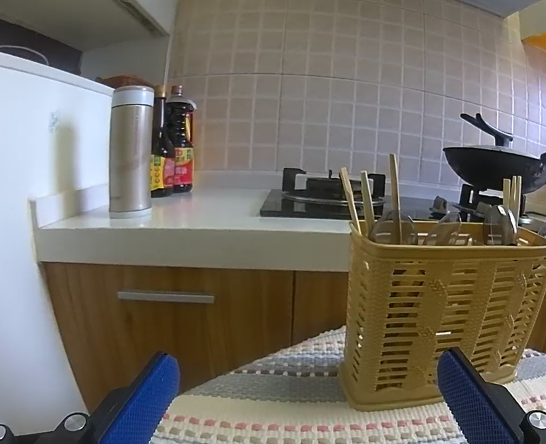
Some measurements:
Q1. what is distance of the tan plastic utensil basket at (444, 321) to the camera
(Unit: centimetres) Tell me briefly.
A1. About 20.5 cm.

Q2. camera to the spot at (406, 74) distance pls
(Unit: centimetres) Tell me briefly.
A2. 89.4 cm, roughly.

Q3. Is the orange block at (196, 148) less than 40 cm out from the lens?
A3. There isn't an orange block in this view.

